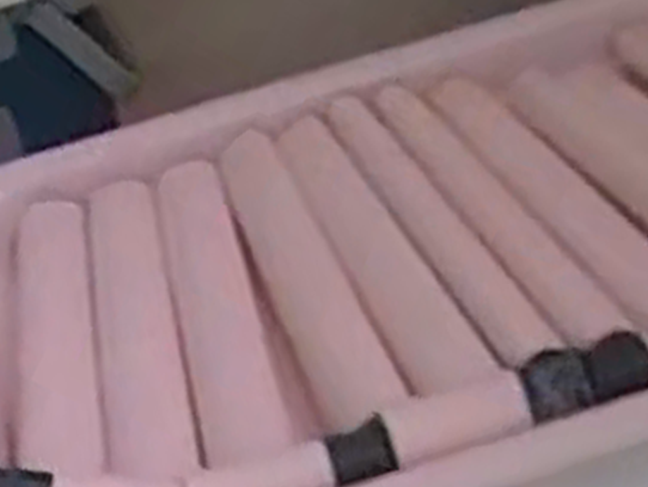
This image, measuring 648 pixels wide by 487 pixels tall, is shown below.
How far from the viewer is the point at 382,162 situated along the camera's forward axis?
630 millimetres

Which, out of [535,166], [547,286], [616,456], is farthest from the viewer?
[535,166]

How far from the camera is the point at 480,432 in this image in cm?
49.5

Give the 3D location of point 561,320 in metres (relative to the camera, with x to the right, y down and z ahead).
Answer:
(0.093, 0.031, 0.531)

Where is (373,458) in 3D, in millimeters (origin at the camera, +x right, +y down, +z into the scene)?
(18, 77, 482)

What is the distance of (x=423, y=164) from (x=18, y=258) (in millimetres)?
192

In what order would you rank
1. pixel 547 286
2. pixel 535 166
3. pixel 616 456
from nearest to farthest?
1. pixel 616 456
2. pixel 547 286
3. pixel 535 166

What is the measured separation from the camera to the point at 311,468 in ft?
1.587

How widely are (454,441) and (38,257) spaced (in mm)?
231

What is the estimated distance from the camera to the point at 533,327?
1.744ft

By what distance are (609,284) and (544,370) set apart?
0.058 metres

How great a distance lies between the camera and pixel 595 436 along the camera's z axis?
0.488 m

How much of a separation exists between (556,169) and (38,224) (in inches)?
9.42

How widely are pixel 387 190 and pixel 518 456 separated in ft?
0.553

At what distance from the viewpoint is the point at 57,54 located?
102.1 cm

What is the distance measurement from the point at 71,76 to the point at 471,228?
1.722ft

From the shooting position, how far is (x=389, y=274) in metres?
0.582

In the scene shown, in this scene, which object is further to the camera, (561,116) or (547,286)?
(561,116)

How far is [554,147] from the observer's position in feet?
2.051

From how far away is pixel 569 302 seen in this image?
0.539 m

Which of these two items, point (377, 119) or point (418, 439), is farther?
point (377, 119)

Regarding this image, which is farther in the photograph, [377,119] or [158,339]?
[377,119]

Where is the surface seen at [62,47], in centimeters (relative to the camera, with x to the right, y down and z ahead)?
(-19.5, -14.5, 102.1)
